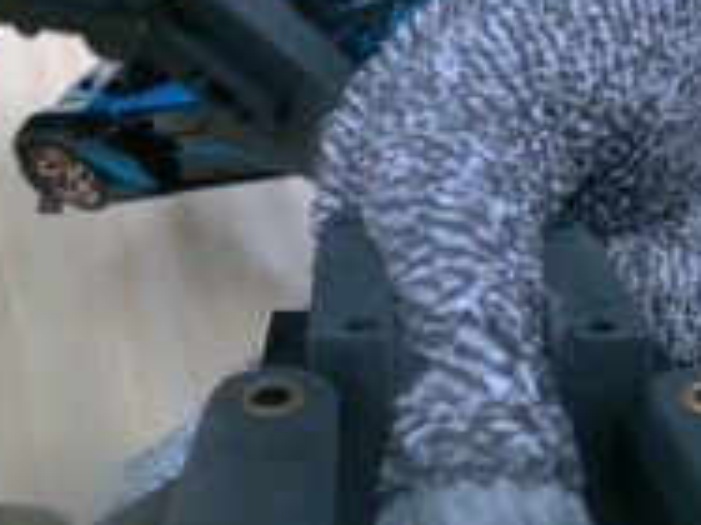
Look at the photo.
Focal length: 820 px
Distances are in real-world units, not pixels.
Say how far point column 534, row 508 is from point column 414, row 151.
4.0 centimetres
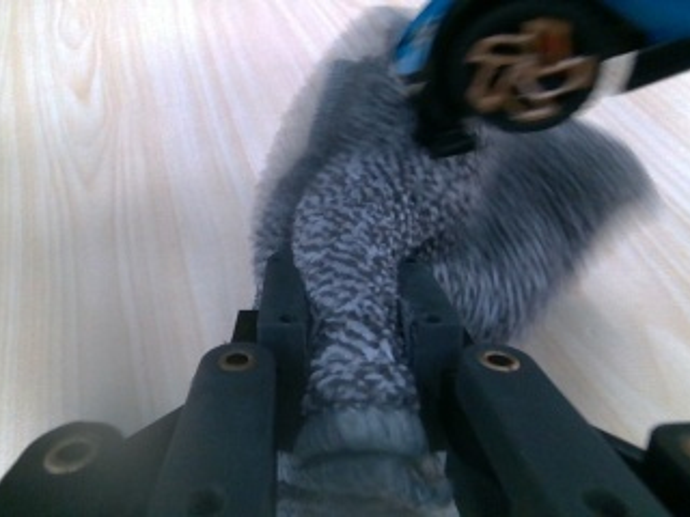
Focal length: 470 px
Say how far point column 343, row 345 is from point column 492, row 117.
4.5 centimetres
